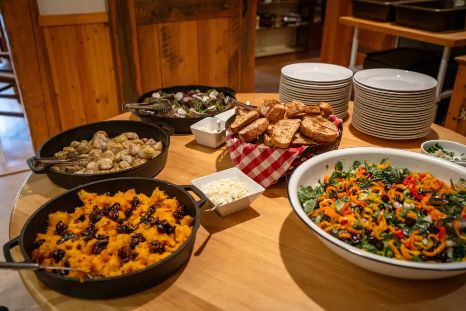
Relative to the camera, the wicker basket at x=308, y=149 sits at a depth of 116.0 cm.
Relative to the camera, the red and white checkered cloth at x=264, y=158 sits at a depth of 116.7 cm.
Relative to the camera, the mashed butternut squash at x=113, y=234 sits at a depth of 99.8 cm.
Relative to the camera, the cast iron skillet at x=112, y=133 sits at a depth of 143.8 cm.
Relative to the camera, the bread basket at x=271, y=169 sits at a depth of 117.8 cm.
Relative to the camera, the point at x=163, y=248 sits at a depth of 96.5 cm.
